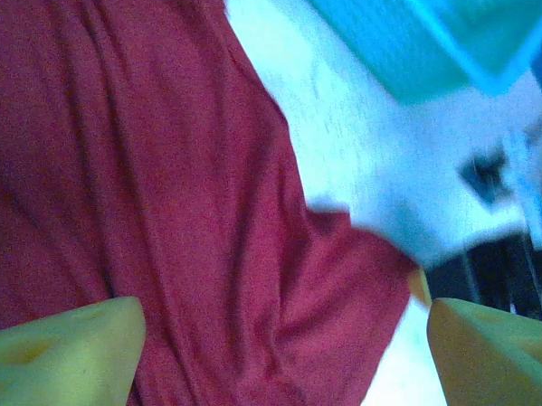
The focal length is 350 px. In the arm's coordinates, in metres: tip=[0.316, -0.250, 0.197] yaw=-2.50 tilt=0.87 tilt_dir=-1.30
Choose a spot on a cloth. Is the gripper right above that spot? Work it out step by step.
Cloth: at (145, 182)
Where the gripper would land: (185, 309)
Gap right in the image ~ -0.037 m
Gap up in the image ~ 0.085 m
Image right, in the arm's axes = (cos(yaw), sin(yaw)) = (cos(-2.50), sin(-2.50)) = (-0.801, -0.598)
Image up, in the arm's axes = (-sin(yaw), cos(yaw)) = (0.598, -0.801)
Move = gap right * image right + gap up * image up = -0.037 * (-0.801, -0.598) + 0.085 * (0.598, -0.801) = (0.080, -0.046) m
New position = tip + move = (0.316, -0.250) + (0.080, -0.046) = (0.396, -0.296) m
Distance to move = sqrt(0.080**2 + (-0.046)**2) = 0.092 m
Lined up (within 0.02 m)? 0.092 >= 0.02, so no
